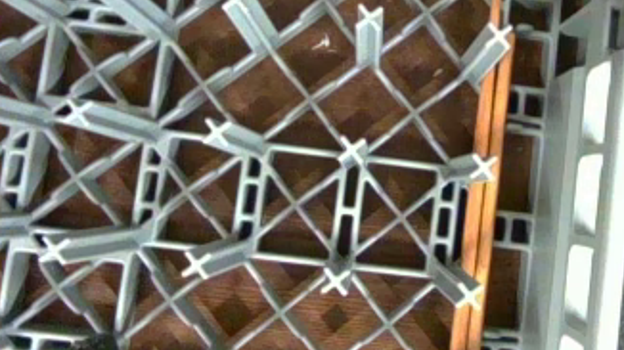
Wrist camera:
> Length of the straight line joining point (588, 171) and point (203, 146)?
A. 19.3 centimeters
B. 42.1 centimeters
A. 19.3 centimeters
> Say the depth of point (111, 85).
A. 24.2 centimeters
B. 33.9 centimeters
B. 33.9 centimeters
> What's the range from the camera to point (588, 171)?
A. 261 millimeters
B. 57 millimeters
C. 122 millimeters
A. 261 millimeters
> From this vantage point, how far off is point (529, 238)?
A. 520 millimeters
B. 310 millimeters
B. 310 millimeters
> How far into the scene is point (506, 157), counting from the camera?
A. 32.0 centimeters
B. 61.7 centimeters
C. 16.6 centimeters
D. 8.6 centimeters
A. 32.0 centimeters
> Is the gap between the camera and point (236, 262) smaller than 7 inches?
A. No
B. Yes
A. No
